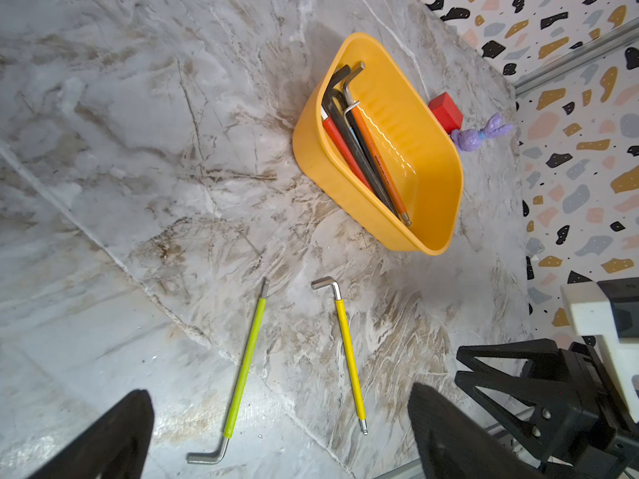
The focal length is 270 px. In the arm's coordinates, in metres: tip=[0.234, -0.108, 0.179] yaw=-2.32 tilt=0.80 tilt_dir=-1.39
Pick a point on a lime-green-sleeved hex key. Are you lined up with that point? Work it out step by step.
Lime-green-sleeved hex key: at (196, 457)
Going straight down, the gripper lands at: (181, 335)
Offset right in the picture ≈ 0.016 m
Offset up in the picture ≈ -0.097 m
Picture right, in the arm's axes = (cos(yaw), sin(yaw)) = (cos(-2.32), sin(-2.32)) = (-0.681, -0.732)
Picture up, in the arm's axes = (-sin(yaw), cos(yaw)) = (0.732, -0.681)
Move = offset right * picture right + offset up * picture up = 0.016 * (-0.681, -0.732) + (-0.097) * (0.732, -0.681) = (-0.082, 0.054) m
New position = tip + move = (0.234, -0.108) + (-0.082, 0.054) = (0.152, -0.054) m
Length of the move = sqrt((-0.082)^2 + 0.054^2) = 0.098 m
Lined up (within 0.02 m)? 0.098 >= 0.02, so no
